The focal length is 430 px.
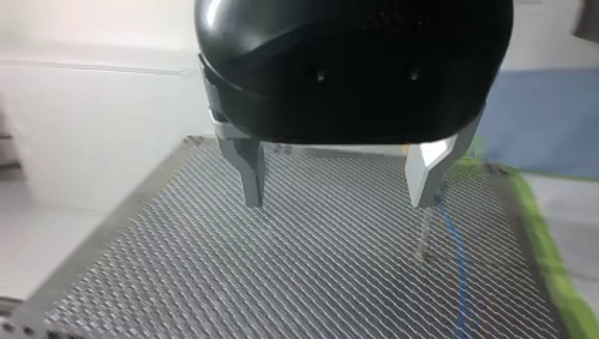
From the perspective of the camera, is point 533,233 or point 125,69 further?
point 125,69

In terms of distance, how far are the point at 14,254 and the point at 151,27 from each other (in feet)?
3.562

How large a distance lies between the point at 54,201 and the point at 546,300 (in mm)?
2025

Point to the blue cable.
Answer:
(461,262)

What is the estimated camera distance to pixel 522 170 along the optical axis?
106.5 centimetres

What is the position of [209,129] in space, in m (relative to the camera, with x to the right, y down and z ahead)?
(-0.368, -0.209, 1.667)

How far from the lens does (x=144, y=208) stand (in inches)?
33.57

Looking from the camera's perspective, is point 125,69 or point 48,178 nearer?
point 125,69

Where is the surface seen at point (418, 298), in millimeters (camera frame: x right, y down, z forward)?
(176, 178, 662)

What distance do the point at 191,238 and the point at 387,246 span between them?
355mm

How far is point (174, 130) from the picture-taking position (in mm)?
1695

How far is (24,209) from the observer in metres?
2.033

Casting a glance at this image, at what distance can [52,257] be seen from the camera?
1.755 meters

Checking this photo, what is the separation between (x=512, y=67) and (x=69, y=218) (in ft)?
6.440

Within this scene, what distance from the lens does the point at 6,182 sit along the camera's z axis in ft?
7.330

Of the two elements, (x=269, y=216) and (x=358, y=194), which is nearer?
(x=269, y=216)

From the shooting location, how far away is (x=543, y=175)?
3.406 ft

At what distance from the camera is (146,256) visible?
28.67 inches
